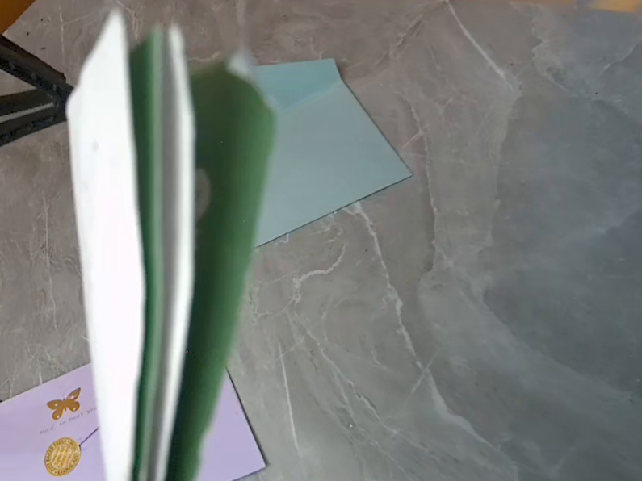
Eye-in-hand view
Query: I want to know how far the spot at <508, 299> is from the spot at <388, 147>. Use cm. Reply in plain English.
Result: Straight-line distance, the spot at <508, 299> to the spot at <388, 147>: 13.6 cm.
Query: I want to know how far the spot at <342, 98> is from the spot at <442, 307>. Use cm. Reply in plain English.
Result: Straight-line distance, the spot at <342, 98> to the spot at <442, 307>: 19.2 cm.
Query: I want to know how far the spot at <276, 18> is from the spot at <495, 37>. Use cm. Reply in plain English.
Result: Straight-line distance, the spot at <276, 18> to the spot at <495, 37>: 18.9 cm.
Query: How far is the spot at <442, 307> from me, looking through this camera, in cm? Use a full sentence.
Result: In this image, the depth of the spot at <442, 307> is roughly 35.5 cm.
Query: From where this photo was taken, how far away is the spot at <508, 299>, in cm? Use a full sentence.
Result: The estimated depth of the spot at <508, 299> from the camera is 35.4 cm.
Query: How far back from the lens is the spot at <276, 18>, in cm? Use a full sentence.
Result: Measured from the camera, the spot at <276, 18> is 55.7 cm away.
